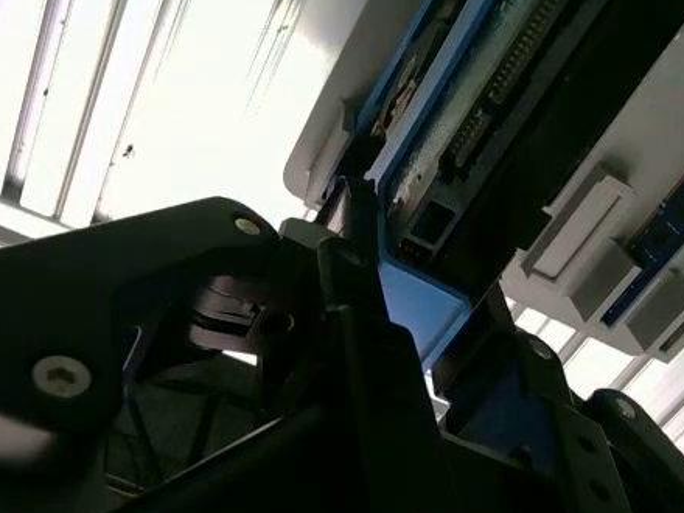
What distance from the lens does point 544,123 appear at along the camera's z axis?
0.344ft

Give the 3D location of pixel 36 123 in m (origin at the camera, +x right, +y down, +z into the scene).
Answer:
(-0.131, -0.057, 0.271)

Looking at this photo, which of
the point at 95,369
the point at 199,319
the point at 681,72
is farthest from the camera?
the point at 681,72

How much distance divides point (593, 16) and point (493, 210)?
0.036 m

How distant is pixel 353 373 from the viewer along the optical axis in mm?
81

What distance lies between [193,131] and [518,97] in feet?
0.627

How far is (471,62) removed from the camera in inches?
4.80

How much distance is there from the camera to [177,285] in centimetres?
9.3

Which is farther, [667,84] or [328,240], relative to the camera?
[667,84]

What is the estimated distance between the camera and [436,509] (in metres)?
0.066

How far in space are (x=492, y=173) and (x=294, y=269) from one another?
1.55 inches

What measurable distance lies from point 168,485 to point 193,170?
0.227 metres

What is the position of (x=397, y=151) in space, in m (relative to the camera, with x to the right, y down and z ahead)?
(0.013, -0.024, 0.142)

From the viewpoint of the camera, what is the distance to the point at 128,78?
26.1cm

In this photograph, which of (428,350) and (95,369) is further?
(428,350)

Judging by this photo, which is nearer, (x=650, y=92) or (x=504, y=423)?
(x=504, y=423)

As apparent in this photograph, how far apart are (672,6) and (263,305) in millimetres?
82

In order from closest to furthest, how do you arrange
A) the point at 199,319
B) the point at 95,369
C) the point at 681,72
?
the point at 95,369, the point at 199,319, the point at 681,72

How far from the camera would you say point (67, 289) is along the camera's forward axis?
7.7 centimetres

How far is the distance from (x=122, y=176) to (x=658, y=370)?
0.292m

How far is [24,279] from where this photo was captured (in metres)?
0.076

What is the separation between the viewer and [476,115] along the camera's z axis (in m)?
0.112

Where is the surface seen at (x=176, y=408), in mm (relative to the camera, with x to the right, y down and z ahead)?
(-355, 326, 1328)
